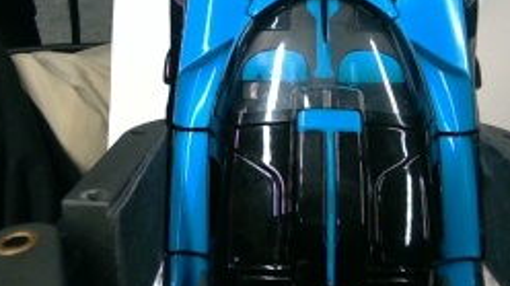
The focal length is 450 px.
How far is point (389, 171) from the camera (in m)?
0.078
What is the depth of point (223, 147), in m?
0.082
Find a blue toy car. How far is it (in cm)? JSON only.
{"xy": [323, 73], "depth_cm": 8.2}
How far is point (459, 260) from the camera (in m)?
0.079
